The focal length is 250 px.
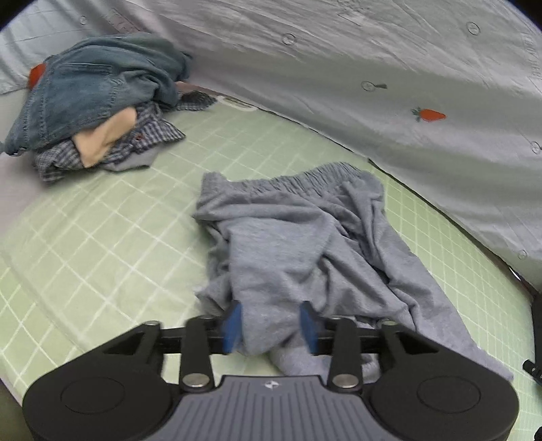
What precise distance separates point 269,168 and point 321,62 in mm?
261

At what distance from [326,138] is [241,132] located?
0.649ft

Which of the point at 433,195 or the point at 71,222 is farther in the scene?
the point at 433,195

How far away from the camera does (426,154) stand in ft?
1.45

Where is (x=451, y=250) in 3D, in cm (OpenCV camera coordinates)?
(38.2, 0.7, 43.9)

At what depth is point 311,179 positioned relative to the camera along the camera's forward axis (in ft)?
1.22

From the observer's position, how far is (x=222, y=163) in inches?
14.78

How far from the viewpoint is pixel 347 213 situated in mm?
334

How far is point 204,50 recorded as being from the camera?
1.411 ft

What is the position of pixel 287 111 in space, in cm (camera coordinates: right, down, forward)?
(3.6, -30.2, 50.8)

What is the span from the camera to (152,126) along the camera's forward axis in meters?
0.34

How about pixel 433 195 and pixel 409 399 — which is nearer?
pixel 409 399

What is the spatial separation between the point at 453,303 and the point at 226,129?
0.52 m

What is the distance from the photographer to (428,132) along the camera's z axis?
413mm

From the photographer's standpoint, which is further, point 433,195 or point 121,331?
point 433,195

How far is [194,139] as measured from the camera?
0.39 meters

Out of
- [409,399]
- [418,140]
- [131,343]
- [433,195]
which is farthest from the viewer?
[433,195]

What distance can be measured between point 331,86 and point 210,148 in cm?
28.6

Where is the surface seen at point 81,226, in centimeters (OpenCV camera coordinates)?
(-23.4, -2.5, 24.7)

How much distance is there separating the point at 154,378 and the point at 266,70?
57.3 centimetres

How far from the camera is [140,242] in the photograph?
0.862 feet

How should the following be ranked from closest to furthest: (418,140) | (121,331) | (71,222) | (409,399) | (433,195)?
(409,399), (121,331), (71,222), (418,140), (433,195)

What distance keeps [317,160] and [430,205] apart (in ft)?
0.98
